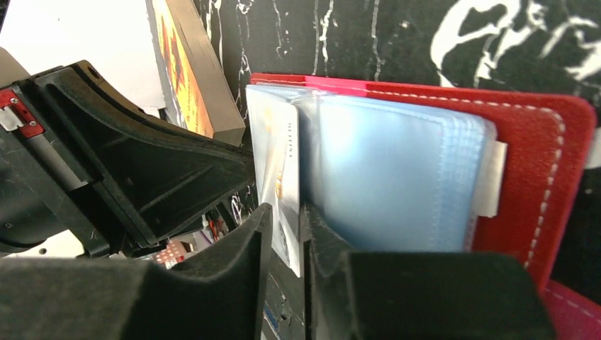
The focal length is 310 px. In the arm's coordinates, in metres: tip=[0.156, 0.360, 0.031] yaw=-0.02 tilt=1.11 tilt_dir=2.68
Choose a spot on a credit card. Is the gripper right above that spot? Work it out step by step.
Credit card: pixel (273, 163)
Spot straight below the gripper: (285, 209)
Offset right in the picture ≈ -0.012 m
Offset up in the picture ≈ 0.020 m
Picture right, in the arm's axes = (cos(yaw), sin(yaw)) = (cos(-0.02), sin(-0.02)) = (1.000, -0.020)
Picture up, in the arm's axes = (-sin(yaw), cos(yaw)) = (0.020, 1.000)
Move = offset right × picture right + offset up × picture up = -0.012 × (1.000, -0.020) + 0.020 × (0.020, 1.000) = (-0.012, 0.020) m
New position = tip + move = (0.156, 0.360) + (-0.012, 0.020) = (0.144, 0.380) m
Distance to move = √((-0.012)² + 0.020²) = 0.023 m
Lined up (within 0.02 m)? 0.023 ≥ 0.02, so no
